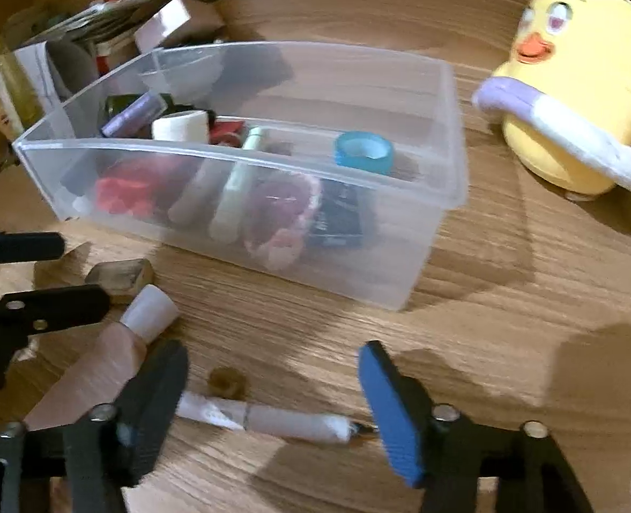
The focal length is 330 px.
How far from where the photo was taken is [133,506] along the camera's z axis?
0.090 m

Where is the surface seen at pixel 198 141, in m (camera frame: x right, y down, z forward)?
(-0.076, -0.077, 0.200)

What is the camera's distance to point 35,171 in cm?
16.2

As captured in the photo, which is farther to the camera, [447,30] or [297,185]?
[447,30]

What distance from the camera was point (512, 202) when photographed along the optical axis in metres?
0.205

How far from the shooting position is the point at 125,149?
0.400 feet

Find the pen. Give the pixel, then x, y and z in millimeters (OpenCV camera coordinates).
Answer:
(277, 422), at (-13, 63, 114)

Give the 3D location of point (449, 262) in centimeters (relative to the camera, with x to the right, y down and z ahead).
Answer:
(7.4, 0.3, 17.1)

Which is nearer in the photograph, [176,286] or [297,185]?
[297,185]

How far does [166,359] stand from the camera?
0.088 m

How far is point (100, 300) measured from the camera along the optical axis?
12.8 cm

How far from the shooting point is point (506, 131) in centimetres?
21.5

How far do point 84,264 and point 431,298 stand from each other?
0.205m

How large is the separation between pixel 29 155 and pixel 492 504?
314 mm

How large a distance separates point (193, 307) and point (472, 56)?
0.340 meters

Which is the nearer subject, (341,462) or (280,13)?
(341,462)

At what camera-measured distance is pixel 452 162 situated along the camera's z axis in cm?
10.5

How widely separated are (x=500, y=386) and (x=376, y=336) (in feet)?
0.214
